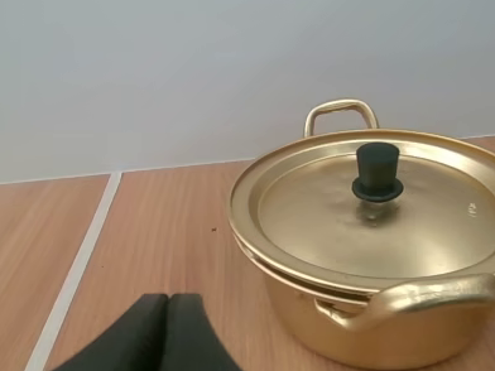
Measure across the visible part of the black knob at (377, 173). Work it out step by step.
Physical size ≈ 3.3 cm
Edge pixels: (377, 141), (377, 202)
Apparent size = 202 − 141 = 61 px
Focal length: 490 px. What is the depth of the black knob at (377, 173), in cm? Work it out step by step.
Depth = focal length × physical size ÷ apparent size = 490 × 3.3 ÷ 61 = 26.5 cm
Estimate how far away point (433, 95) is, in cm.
45.9
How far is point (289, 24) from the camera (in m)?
0.43
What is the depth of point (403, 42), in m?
0.43
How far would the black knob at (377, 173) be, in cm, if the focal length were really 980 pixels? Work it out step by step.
Depth = focal length × physical size ÷ apparent size = 980 × 3.3 ÷ 61 = 53.0 cm
